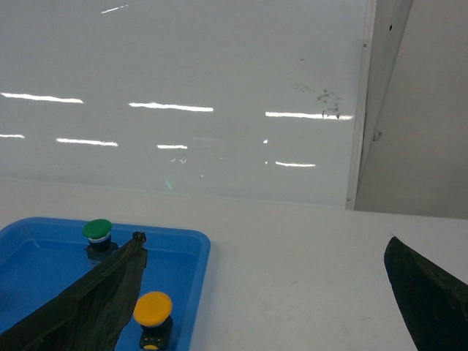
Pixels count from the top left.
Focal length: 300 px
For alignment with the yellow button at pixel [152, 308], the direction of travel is left.
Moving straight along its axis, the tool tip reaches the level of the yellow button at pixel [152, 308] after 120 mm.
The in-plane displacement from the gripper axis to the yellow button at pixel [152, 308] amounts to 98 mm left and 189 mm down.
